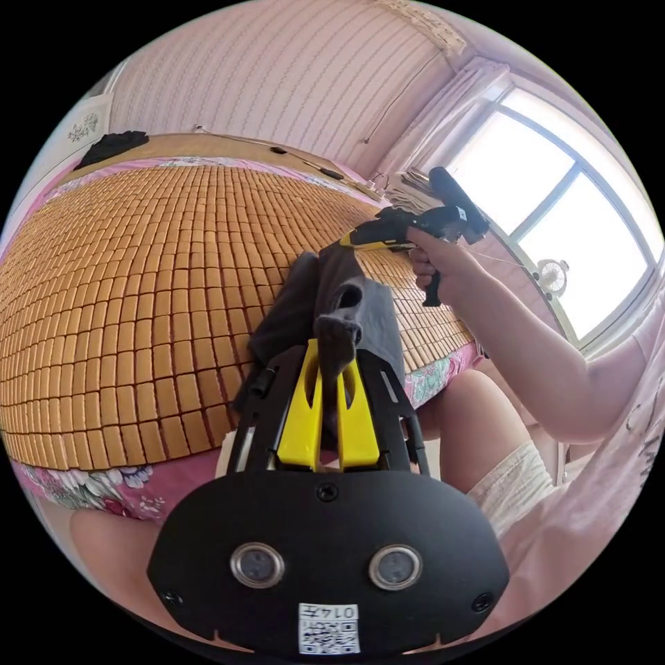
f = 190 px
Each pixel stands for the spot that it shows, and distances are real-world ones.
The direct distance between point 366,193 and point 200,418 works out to 58.7 inches.
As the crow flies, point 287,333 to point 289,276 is 4.6 inches.
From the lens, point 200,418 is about 6.8 inches away.
